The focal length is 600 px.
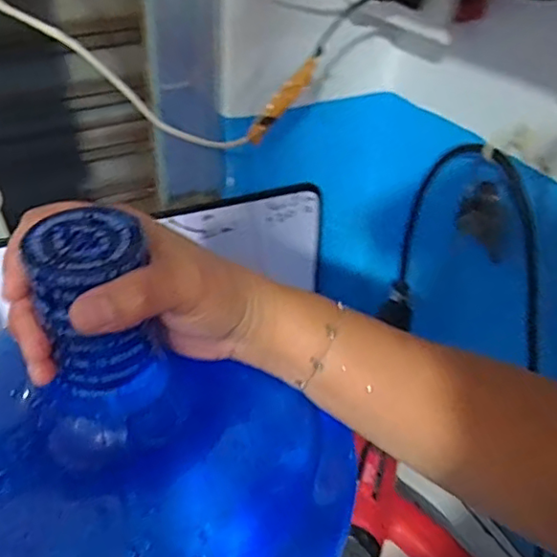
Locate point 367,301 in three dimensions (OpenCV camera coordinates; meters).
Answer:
(0.114, 0.032, 0.806)

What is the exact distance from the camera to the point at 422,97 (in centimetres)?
63.8

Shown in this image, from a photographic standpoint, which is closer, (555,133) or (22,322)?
(22,322)

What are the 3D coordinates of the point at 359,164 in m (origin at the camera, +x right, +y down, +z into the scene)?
(0.090, -0.129, 0.710)

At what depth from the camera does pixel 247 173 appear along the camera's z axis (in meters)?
0.655

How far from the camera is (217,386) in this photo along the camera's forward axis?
31.6 cm

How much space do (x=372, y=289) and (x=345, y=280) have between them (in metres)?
0.040

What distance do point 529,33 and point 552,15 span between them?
0.98 inches

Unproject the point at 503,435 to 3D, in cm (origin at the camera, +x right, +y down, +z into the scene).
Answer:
(11.2, 8.0, 31.3)

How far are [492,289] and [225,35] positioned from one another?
1.133 ft

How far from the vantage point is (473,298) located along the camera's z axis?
61.3cm

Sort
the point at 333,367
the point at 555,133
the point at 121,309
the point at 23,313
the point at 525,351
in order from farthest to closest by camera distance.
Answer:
the point at 525,351, the point at 555,133, the point at 333,367, the point at 23,313, the point at 121,309

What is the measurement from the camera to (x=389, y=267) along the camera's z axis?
78.9cm

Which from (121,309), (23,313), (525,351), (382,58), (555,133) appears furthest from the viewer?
(382,58)

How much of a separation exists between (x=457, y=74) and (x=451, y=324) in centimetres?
24.5

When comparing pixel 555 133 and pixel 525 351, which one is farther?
pixel 525 351

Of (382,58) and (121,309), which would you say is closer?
(121,309)

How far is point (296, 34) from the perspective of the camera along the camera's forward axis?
22.27 inches

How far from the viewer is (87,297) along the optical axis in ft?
0.753

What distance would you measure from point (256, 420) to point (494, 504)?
0.421ft

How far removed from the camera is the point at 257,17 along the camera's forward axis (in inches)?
22.13

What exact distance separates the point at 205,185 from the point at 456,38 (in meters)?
0.278

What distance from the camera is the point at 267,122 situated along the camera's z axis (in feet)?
1.826
